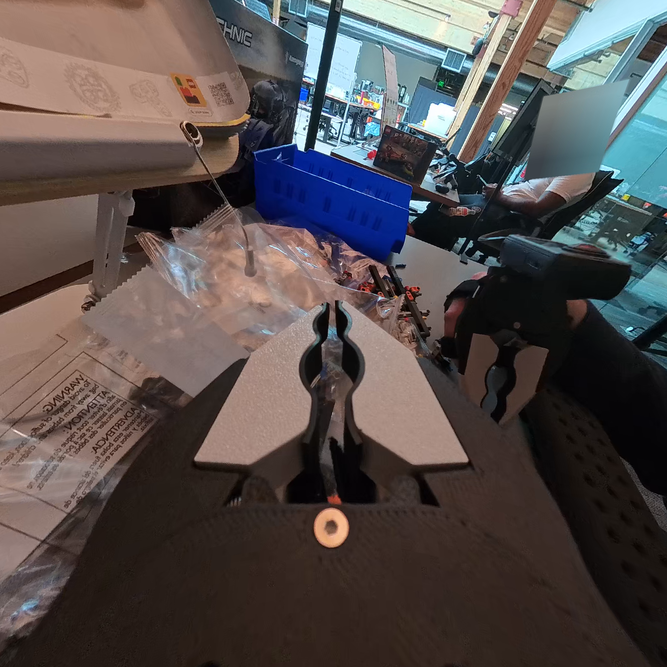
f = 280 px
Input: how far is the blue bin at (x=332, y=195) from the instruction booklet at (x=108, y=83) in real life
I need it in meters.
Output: 0.38 meters
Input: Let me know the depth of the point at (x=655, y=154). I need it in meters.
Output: 2.79 meters
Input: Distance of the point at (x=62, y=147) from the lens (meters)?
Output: 0.11 meters
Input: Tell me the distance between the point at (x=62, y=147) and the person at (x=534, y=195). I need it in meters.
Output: 2.20 meters
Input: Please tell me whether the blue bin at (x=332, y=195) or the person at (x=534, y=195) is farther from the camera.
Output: the person
